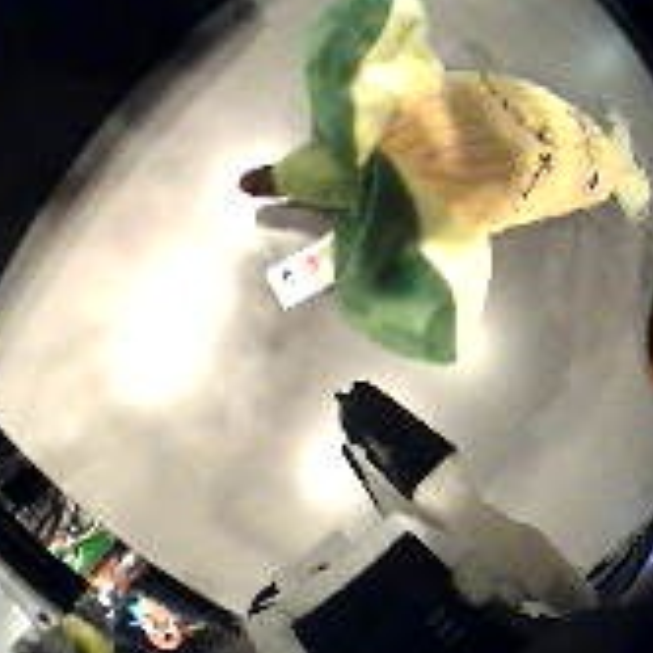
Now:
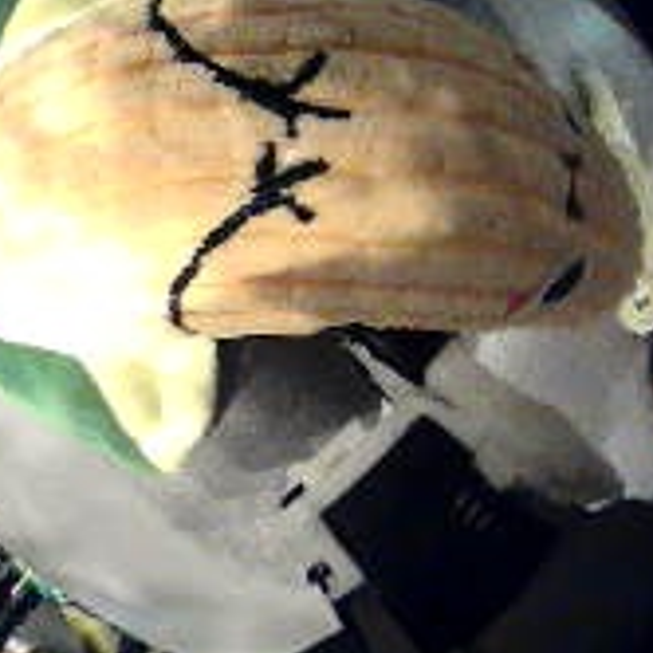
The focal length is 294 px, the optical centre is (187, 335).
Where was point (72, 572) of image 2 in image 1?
[210, 540]
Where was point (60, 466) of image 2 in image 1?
[268, 409]
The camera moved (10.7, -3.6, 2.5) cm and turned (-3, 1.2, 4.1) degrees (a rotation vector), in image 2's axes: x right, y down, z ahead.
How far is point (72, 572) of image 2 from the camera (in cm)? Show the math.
In image 1: (210, 540)
Lens distortion: too large to triangulate
Depth ≈ 17.0 cm
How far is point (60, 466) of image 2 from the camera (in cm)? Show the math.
In image 1: (268, 409)
Lens distortion: too large to triangulate
Depth ≈ 13.4 cm
